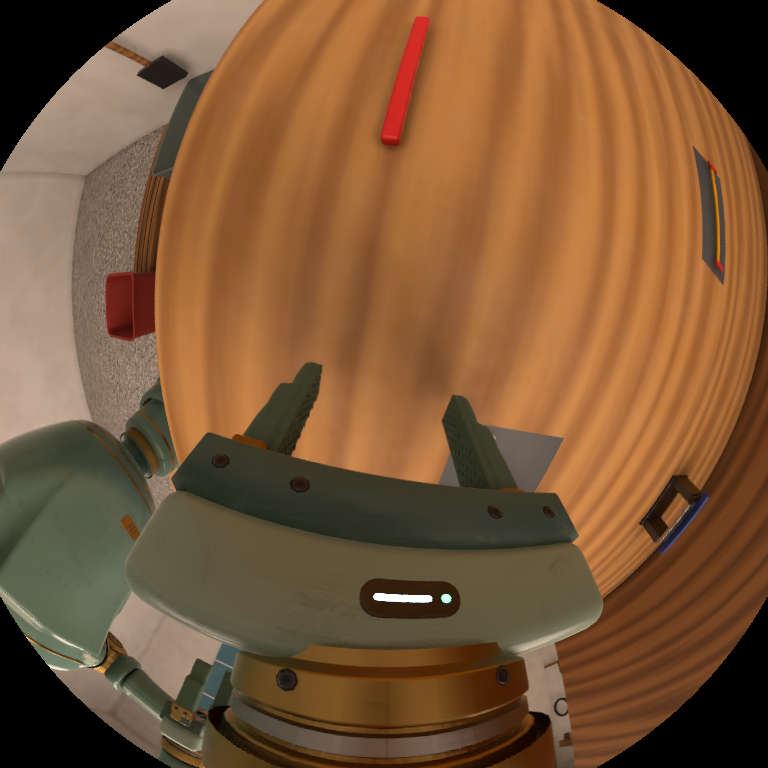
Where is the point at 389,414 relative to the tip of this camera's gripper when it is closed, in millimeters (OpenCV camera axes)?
(3, 15, 31)

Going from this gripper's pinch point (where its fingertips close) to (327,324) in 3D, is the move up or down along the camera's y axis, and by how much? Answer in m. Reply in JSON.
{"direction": "up", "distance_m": 0.044}

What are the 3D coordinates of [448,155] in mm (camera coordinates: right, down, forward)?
(40, -143, 118)

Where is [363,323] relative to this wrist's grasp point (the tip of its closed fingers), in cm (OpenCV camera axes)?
(-1.4, -4.4, 1.0)

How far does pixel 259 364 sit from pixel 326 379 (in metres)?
0.053

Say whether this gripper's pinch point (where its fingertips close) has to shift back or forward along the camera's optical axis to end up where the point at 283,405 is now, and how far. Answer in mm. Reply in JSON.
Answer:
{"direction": "back", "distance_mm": 52}

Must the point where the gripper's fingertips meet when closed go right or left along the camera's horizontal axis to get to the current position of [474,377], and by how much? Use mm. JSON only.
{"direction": "right", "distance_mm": 59}

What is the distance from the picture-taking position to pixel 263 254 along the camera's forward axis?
15.0 cm

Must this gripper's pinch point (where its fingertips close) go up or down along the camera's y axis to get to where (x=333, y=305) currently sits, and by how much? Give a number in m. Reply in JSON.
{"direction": "up", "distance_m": 0.055}

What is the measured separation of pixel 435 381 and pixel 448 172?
13.8cm

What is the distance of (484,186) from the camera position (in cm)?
12.4

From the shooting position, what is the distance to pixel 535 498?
6.7cm

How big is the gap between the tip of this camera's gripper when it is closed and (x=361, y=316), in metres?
0.051

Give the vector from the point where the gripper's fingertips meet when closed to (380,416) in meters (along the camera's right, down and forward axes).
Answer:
(-0.003, 0.017, 0.032)

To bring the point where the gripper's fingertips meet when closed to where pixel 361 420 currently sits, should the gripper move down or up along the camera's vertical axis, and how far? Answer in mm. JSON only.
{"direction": "down", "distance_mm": 20}

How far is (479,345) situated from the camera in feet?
0.527

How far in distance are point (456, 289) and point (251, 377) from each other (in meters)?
0.157

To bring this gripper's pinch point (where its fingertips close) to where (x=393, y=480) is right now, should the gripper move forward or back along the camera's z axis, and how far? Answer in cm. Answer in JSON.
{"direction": "back", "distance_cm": 8.8}

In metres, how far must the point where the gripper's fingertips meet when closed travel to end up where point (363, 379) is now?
0.029

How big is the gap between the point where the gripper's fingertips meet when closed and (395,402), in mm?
29
